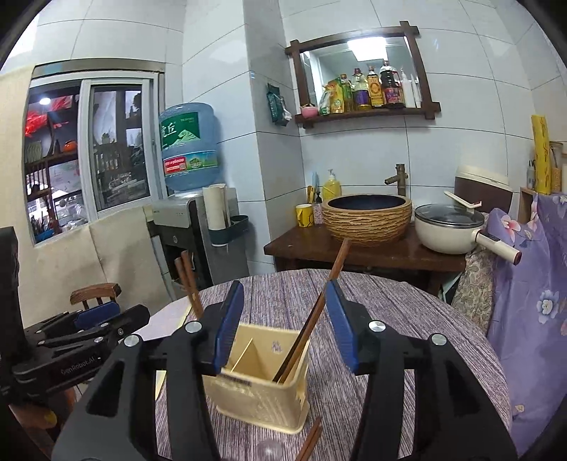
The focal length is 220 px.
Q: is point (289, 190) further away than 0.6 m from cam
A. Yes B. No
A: A.
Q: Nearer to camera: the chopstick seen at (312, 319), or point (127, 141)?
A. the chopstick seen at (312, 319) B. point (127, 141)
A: A.
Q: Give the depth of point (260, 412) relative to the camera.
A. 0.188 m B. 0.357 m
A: A.
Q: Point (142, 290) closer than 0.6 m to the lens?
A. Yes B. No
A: B.
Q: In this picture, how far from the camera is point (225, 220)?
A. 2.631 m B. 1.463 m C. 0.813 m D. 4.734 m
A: C.
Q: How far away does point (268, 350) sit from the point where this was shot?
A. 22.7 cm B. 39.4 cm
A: A.
